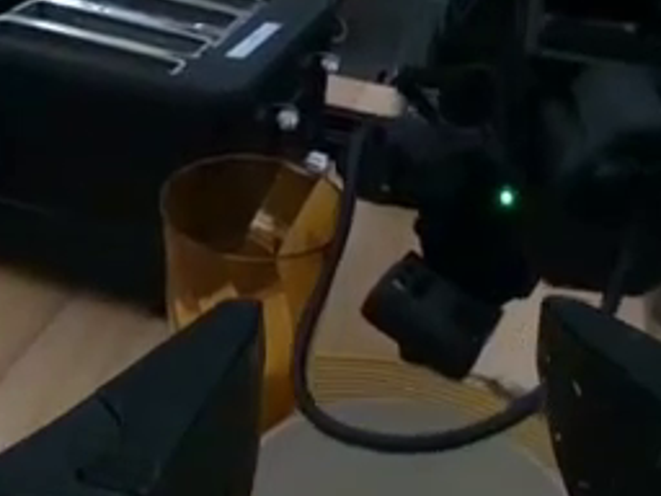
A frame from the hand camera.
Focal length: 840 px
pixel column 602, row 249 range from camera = 31.5 cm
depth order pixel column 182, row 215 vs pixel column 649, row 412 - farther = Pixel column 182, row 215
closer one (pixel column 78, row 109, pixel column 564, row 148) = Pixel column 564, row 148
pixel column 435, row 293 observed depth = 36.4 cm
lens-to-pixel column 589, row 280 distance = 32.7 cm
